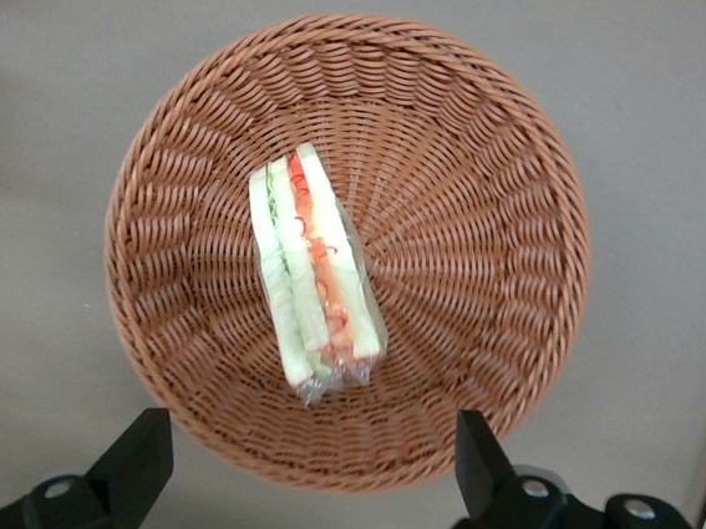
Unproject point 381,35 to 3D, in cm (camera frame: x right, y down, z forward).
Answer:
(1.6, -13.0, 27.1)

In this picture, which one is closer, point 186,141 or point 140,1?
point 186,141

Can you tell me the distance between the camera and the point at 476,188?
0.325 m

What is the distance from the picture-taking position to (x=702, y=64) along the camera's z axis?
0.328 m

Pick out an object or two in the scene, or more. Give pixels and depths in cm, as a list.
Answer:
- basket [473, 244]: 32.9 cm

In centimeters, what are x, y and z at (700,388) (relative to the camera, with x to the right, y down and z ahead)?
(26.0, 9.3, 35.9)

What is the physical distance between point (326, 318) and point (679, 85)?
297 millimetres

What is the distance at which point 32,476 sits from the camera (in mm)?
366

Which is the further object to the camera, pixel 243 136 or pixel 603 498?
pixel 603 498

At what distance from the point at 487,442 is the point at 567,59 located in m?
0.297

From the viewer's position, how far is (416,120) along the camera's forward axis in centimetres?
32.2

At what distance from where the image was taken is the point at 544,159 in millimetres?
278

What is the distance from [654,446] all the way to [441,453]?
0.183 m

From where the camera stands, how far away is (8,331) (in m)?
0.351

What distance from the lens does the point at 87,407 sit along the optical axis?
0.359 m

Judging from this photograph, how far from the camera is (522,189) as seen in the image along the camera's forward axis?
30.6 centimetres

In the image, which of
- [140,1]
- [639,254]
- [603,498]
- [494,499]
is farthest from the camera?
[603,498]

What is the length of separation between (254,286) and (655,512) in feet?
0.897
